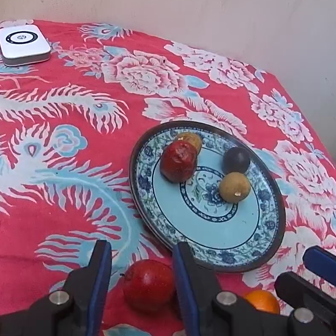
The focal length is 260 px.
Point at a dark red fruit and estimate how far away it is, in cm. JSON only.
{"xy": [178, 161], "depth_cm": 19.4}
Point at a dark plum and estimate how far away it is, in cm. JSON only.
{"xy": [237, 159], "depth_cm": 22.2}
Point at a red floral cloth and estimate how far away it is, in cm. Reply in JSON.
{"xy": [3, 168], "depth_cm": 17.9}
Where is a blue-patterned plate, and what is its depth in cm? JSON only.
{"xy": [235, 231], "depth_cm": 19.9}
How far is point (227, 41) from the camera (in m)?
0.405
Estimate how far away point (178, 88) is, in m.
0.309
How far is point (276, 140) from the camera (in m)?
0.311
